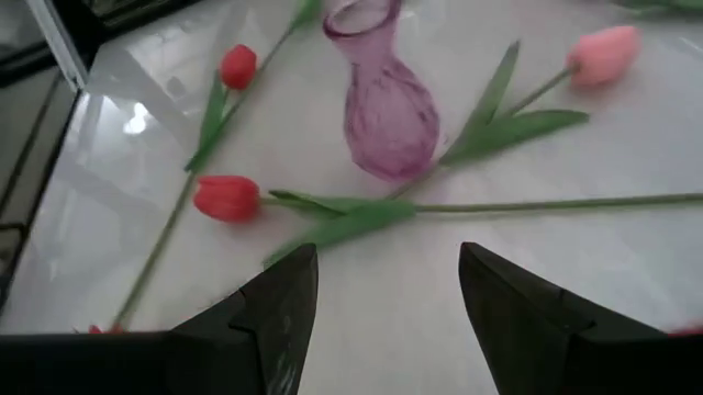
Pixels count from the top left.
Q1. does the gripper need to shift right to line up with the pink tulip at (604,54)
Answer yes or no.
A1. yes

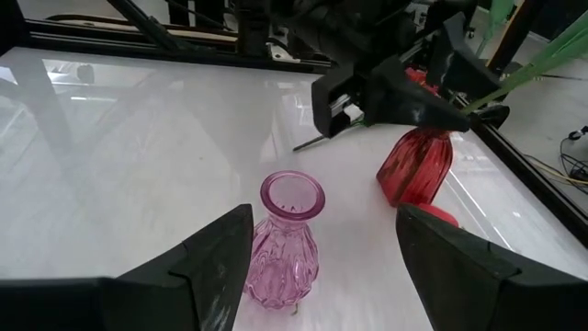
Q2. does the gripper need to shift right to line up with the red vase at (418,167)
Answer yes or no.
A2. yes

